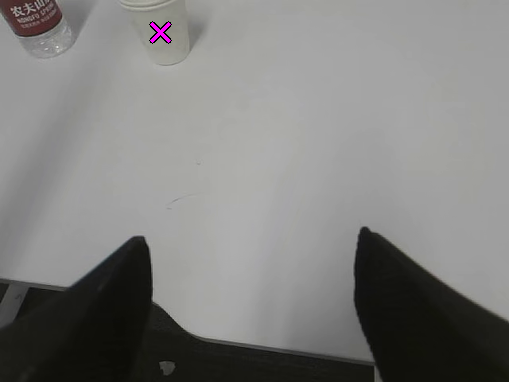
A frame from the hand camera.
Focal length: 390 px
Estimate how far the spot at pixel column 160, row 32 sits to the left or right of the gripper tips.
Looks like 0.097 metres to the left.
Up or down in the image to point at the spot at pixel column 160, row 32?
It's up.
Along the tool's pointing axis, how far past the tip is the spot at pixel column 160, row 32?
Approx. 0.378 metres.
